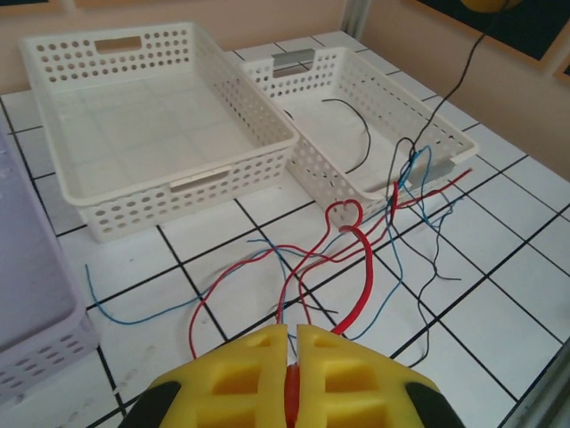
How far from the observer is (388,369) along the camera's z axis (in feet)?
0.225

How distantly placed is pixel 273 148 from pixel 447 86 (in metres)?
0.527

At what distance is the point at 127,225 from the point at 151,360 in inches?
5.64

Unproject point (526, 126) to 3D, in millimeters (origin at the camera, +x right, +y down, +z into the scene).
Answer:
(449, -165, 643)

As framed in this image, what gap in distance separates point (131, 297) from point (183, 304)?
52mm

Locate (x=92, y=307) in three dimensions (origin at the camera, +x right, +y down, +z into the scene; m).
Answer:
(-0.184, 0.088, 0.336)

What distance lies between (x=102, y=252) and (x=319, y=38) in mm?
662

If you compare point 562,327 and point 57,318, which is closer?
point 57,318

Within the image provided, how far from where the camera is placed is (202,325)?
0.340m

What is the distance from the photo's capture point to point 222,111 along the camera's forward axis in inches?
21.88

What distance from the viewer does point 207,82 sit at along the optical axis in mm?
592

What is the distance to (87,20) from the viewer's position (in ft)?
1.725

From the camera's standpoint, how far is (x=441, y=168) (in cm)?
41.1

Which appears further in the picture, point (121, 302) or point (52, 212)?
point (52, 212)

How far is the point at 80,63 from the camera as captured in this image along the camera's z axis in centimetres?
52.7

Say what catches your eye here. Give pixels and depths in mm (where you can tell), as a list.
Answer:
- red cable (368, 283)
- small basket (445, 134): 484 mm

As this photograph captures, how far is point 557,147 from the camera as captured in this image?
24.32 inches

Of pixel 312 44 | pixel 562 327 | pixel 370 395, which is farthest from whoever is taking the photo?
pixel 312 44
